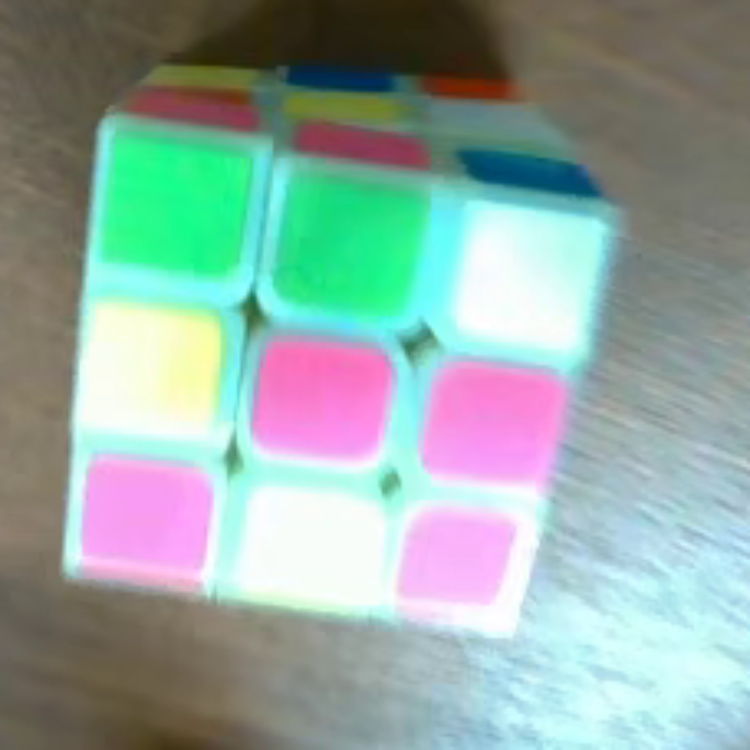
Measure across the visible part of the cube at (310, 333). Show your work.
True span ≈ 5.7 cm
Edge pixels: (82, 307), (585, 366)
Apparent span = √((585 - 82)² + (366 - 307)²) = 506 px
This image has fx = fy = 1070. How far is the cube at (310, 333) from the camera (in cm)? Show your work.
Depth = focal length · true span / apparent span = 1070 · 5.7 / 506 = 12.1 cm
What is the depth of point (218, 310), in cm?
11.8
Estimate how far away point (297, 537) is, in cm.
12.8
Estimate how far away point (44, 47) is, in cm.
16.6
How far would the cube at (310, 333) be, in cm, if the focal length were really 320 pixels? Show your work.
Depth = focal length · true span / apparent span = 320 · 5.7 / 506 = 3.6 cm
